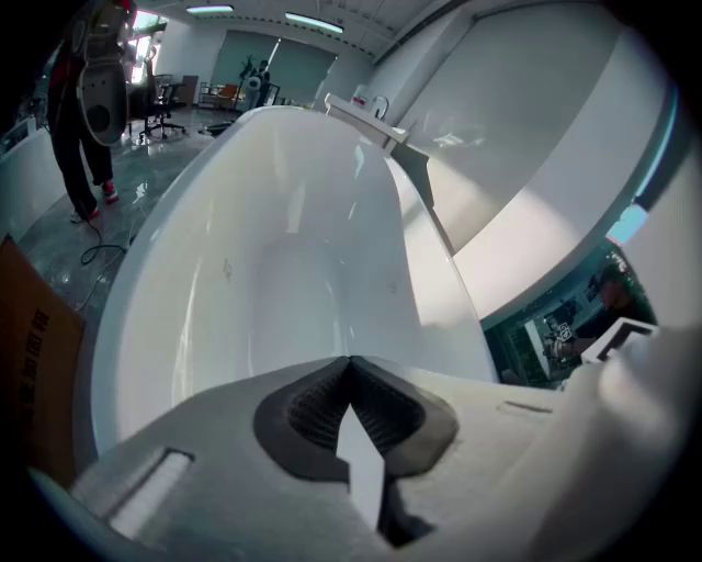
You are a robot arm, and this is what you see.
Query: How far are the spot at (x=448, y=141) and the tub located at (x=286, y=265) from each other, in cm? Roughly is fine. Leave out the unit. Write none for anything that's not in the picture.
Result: 110
